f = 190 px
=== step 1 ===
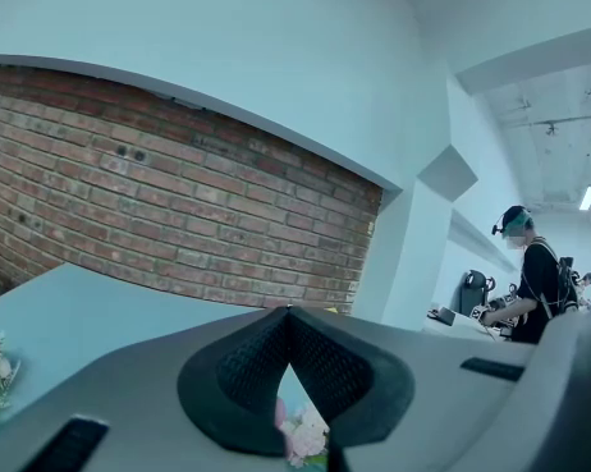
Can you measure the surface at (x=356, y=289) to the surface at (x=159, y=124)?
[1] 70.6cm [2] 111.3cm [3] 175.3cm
2

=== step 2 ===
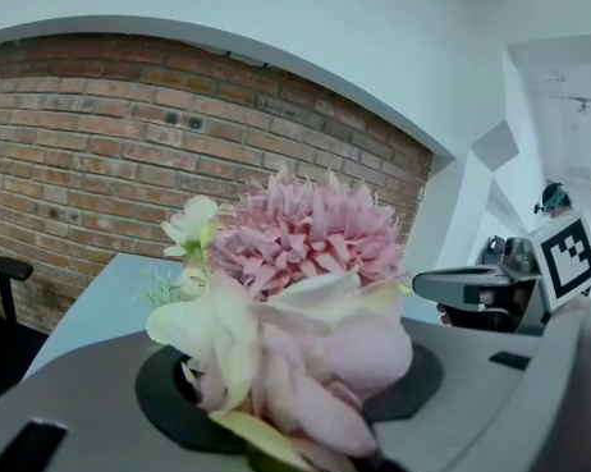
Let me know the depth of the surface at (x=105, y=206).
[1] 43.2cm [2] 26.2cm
1

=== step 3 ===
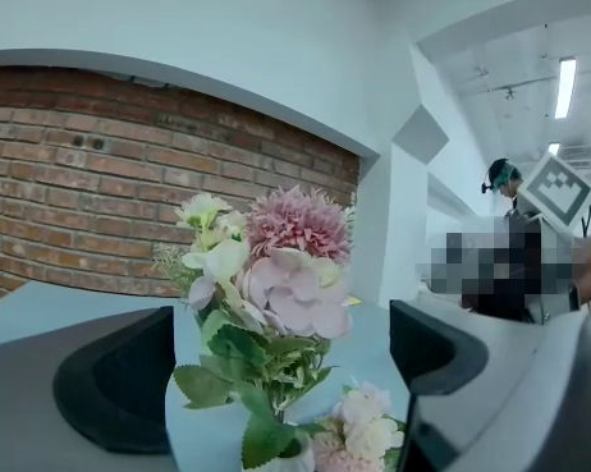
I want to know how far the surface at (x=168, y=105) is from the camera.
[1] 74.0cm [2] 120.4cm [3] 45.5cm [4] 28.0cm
3

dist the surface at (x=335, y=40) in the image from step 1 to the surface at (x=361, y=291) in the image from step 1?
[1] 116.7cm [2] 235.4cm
1

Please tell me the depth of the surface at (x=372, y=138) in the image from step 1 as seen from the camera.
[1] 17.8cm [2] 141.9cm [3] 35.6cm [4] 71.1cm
4

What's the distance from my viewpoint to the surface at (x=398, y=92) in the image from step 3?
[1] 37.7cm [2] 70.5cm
2

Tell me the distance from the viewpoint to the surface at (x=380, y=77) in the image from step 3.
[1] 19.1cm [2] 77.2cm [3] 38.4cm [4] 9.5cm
2

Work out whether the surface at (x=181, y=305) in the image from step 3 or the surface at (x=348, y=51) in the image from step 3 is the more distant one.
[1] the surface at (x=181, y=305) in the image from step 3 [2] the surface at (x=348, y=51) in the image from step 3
2

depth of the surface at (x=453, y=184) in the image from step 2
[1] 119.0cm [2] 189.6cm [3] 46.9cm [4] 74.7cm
4

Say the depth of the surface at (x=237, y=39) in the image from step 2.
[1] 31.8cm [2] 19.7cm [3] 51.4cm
1

